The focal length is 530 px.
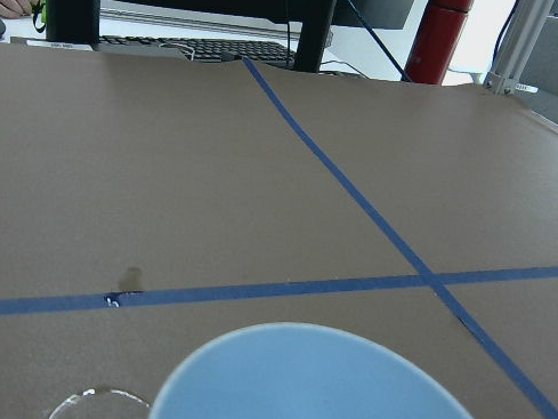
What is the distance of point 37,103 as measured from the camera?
422 millimetres

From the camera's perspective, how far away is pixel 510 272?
14.05 inches

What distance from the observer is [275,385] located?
0.143 metres

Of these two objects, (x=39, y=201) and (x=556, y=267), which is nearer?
(x=39, y=201)

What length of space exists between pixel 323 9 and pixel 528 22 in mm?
270

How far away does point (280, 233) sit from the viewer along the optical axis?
0.334 metres

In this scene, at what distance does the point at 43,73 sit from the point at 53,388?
36.6 cm

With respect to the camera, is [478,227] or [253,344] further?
[478,227]

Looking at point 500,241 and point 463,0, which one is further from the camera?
point 463,0

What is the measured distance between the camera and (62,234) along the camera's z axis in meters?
0.284

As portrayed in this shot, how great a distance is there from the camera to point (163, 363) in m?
0.225

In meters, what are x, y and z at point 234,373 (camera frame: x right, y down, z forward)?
(-0.011, 0.042, 0.134)

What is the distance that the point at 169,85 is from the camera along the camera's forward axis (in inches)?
20.66

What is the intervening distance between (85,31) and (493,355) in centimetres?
63.7

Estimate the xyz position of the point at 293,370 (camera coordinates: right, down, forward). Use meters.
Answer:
(0.004, 0.043, 0.142)

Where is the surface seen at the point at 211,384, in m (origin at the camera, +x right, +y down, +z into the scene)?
(-0.017, 0.043, 0.130)

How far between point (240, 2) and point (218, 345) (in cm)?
67.6

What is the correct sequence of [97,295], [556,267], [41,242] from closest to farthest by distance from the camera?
[97,295] < [41,242] < [556,267]

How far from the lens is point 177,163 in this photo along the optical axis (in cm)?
38.6

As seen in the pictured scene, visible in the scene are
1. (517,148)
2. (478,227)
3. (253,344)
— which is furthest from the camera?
(517,148)

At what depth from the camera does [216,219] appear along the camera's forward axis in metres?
0.332

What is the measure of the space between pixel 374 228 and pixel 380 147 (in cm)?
15.4

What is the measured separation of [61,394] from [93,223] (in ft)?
0.394
